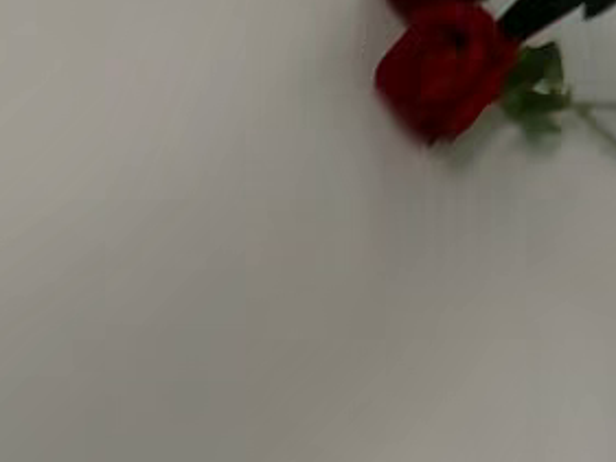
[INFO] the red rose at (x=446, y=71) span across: 80 millimeters
